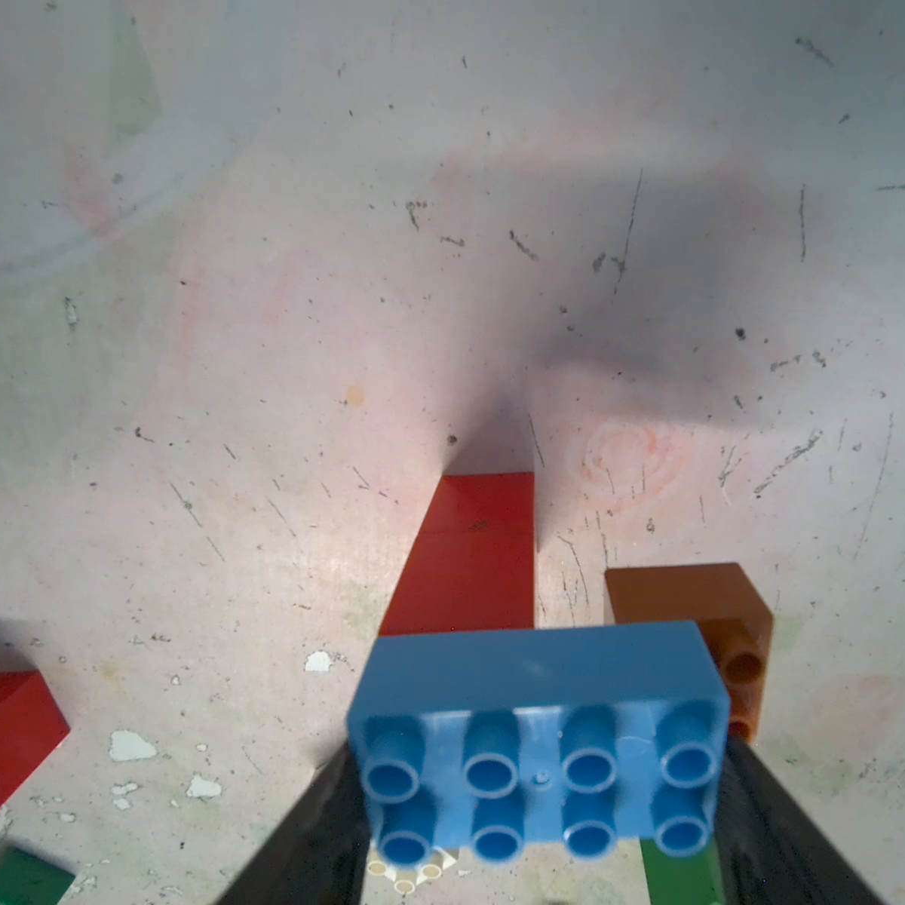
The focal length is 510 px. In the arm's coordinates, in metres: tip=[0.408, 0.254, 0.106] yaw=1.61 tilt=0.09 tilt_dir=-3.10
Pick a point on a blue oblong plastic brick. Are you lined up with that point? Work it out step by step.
Blue oblong plastic brick: pixel (585, 718)
Where the gripper would land: (533, 757)
Offset right in the image ~ 0.008 m
Offset up in the image ~ 0.021 m
Image right, in the arm's axes = (cos(yaw), sin(yaw)) = (cos(1.61), sin(1.61)) = (-0.039, 0.999)
Image up, in the arm's axes = (-sin(yaw), cos(yaw)) = (-0.999, -0.039)
Move = offset right * image right + offset up * image up = 0.008 * (-0.039, 0.999) + 0.021 * (-0.999, -0.039) = (-0.021, 0.007) m
Goal = tip + move = (0.408, 0.254) + (-0.021, 0.007) = (0.387, 0.261) m
Distance to move = sqrt((-0.021)**2 + 0.007**2) = 0.022 m
Lined up (within 0.02 m)? 0.022 >= 0.02, so no
